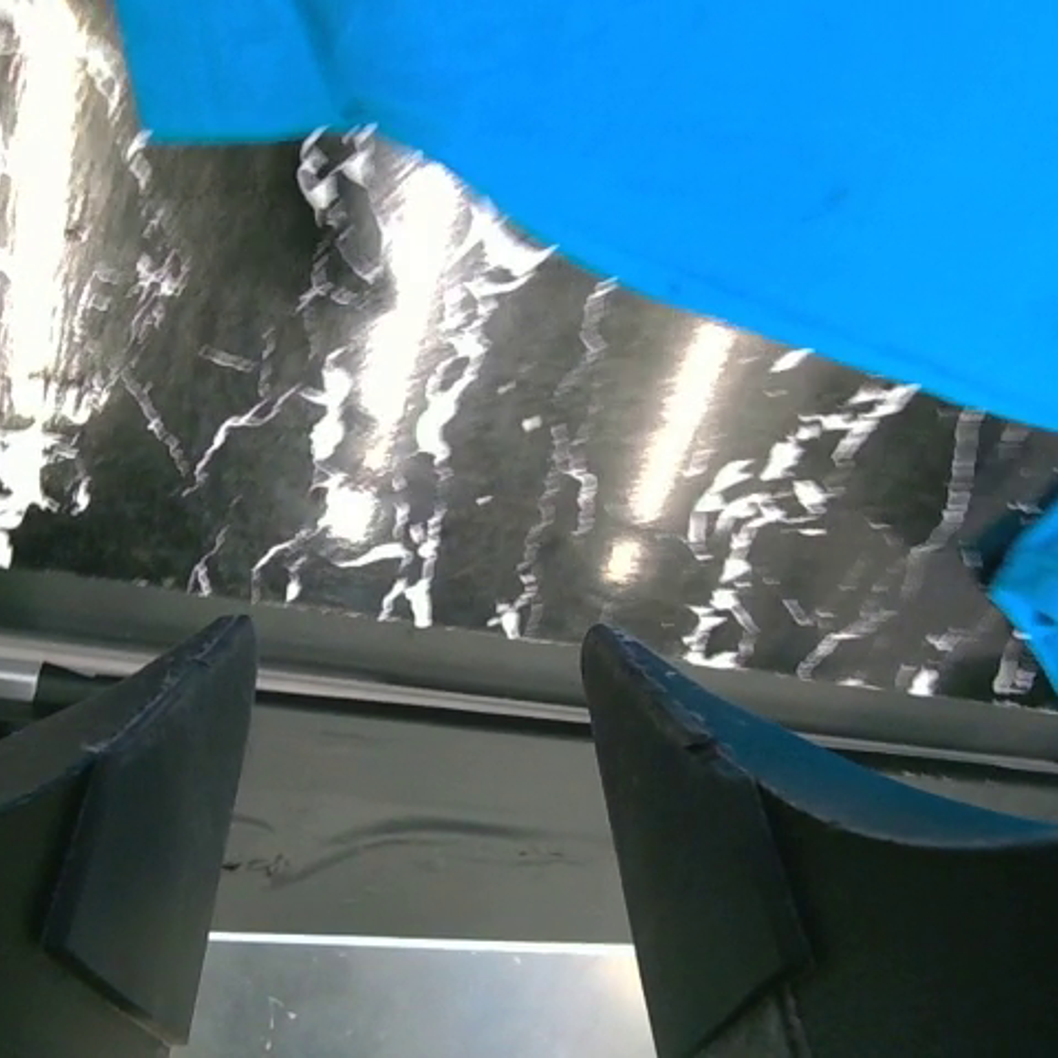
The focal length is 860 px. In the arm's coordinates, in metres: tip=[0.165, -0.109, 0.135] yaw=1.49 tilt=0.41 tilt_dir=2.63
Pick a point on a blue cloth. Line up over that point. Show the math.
Blue cloth: pixel (884, 186)
Where the gripper would land: (347, 399)
Offset right in the picture ≈ 0.162 m
Offset up in the picture ≈ 0.062 m
Picture right, in the arm's axes = (cos(yaw), sin(yaw)) = (cos(1.49), sin(1.49)) = (0.081, 0.997)
Picture up, in the arm's axes = (-sin(yaw), cos(yaw)) = (-0.997, 0.081)
Move = offset right × picture right + offset up × picture up = 0.162 × (0.081, 0.997) + 0.062 × (-0.997, 0.081) = (-0.049, 0.167) m
Target = tip + move = (0.165, -0.109) + (-0.049, 0.167) = (0.116, 0.058) m
Distance to move = √((-0.049)² + 0.167²) = 0.174 m
Lined up before moving (within 0.02 m)? 0.174 ≥ 0.02, so no
